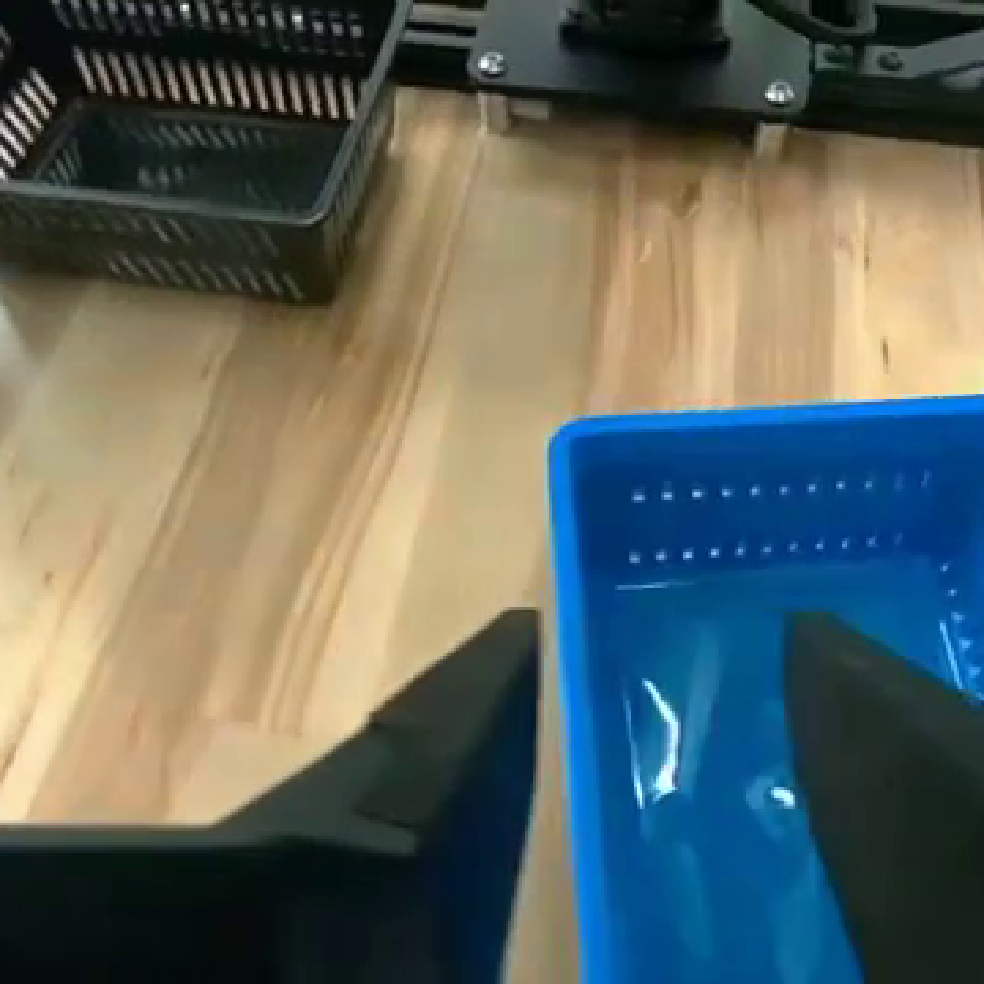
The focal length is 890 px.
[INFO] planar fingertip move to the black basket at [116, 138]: 19.0 cm to the left, 7.0 cm up
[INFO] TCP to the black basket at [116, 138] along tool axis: 25.8 cm
